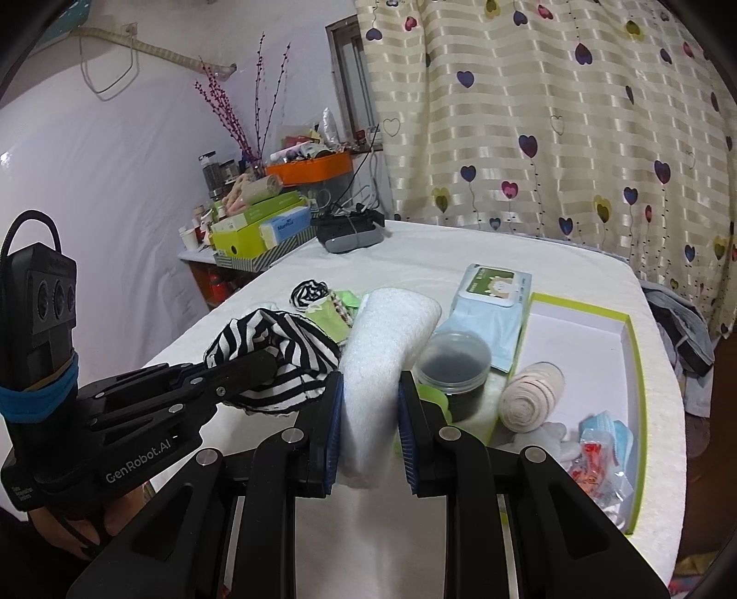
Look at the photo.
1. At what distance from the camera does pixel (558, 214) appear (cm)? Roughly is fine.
58 centimetres
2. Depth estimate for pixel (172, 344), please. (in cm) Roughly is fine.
43 centimetres
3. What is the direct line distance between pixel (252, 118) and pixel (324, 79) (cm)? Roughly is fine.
35 centimetres
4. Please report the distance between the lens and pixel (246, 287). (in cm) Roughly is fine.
56 centimetres
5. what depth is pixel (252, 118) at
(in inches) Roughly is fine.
35 inches
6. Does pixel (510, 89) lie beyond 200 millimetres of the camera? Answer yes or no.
yes
